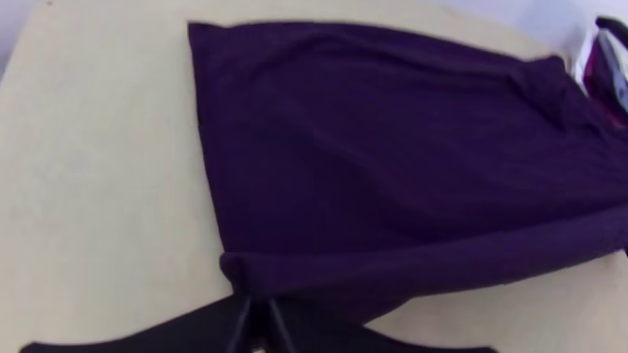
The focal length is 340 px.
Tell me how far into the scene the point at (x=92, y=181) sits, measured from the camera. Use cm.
22.5 cm.
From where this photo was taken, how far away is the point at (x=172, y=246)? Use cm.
22.3 cm.
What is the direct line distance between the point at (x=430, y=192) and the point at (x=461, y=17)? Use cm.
35.7 cm.
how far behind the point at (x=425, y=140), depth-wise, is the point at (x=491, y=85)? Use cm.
7.3 cm.
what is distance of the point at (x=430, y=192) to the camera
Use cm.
29.2 cm.
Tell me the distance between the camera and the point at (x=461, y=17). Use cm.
47.6 cm.
